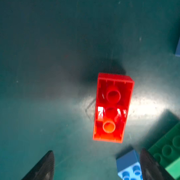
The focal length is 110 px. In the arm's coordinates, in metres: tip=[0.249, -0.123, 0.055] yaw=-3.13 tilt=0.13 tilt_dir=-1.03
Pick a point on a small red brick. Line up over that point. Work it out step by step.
Small red brick: pixel (113, 108)
Going straight down, the gripper lands at: (96, 130)
Gap right in the image ≈ 0.015 m
Gap up in the image ≈ 0.026 m
Image right, in the arm's axes = (cos(yaw), sin(yaw)) = (cos(-3.13), sin(-3.13)) = (-1.000, -0.012)
Image up, in the arm's axes = (-sin(yaw), cos(yaw)) = (0.012, -1.000)
Move = gap right × image right + gap up × image up = 0.015 × (-1.000, -0.012) + 0.026 × (0.012, -1.000) = (-0.015, -0.026) m
New position = tip + move = (0.249, -0.123) + (-0.015, -0.026) = (0.234, -0.149) m
Length of the move = √((-0.015)² + (-0.026)²) = 0.030 m
Lined up before moving (within 0.02 m)? 0.030 ≥ 0.02, so no
